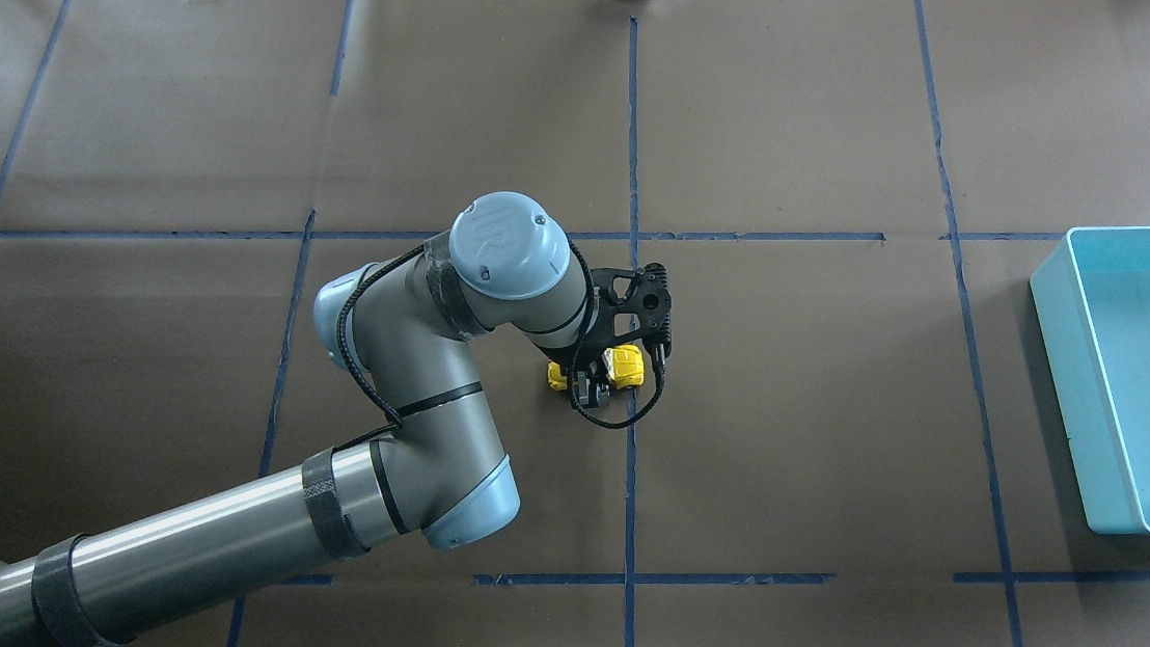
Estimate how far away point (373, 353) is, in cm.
53.4
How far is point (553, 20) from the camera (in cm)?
102.1
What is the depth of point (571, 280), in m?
0.56
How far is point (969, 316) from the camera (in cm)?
85.9
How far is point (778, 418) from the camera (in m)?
0.82
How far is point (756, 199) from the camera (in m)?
0.92
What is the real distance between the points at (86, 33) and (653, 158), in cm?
80.6
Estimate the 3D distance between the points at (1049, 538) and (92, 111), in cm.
127.4
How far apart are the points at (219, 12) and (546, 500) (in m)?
0.83
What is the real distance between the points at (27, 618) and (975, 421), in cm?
84.5
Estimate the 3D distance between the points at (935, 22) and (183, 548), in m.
1.06
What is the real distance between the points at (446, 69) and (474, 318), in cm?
57.8
